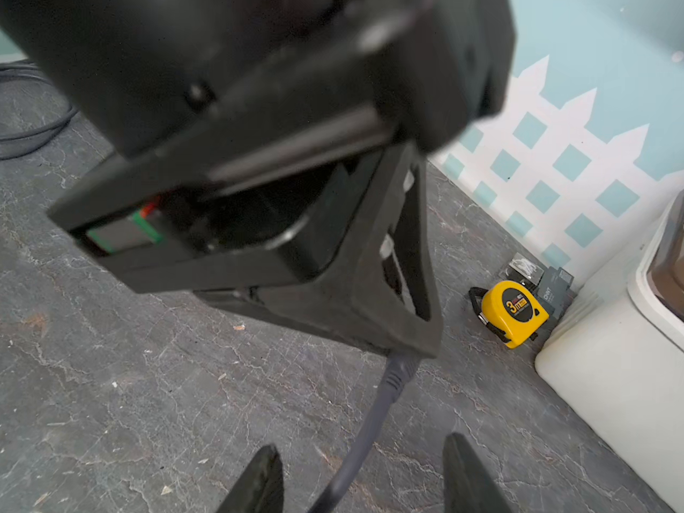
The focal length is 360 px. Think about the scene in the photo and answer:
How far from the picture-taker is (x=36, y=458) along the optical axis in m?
0.222

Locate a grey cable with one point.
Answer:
(367,431)

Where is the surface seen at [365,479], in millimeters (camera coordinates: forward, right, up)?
(253, 17, -149)

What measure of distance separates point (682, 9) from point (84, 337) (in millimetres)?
545

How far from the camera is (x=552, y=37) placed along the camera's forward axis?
379 mm

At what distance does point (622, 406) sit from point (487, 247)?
199 mm

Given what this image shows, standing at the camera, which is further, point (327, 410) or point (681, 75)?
point (681, 75)

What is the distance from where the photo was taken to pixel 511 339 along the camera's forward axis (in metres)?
0.329

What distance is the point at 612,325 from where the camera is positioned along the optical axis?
0.255 m

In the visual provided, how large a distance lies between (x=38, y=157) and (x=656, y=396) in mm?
553

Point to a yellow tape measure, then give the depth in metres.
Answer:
[513, 313], 0.338 metres

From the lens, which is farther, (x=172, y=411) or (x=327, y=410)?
(x=327, y=410)

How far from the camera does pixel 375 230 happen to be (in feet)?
0.235

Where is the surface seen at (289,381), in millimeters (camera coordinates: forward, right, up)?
(282, -41, -92)

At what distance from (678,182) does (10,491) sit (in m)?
0.575

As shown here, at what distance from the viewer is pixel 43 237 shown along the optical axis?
0.307 meters

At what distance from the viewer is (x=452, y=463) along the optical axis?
8.5 centimetres

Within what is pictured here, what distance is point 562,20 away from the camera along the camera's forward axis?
1.207 ft

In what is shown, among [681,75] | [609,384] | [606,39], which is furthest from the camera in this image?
[606,39]
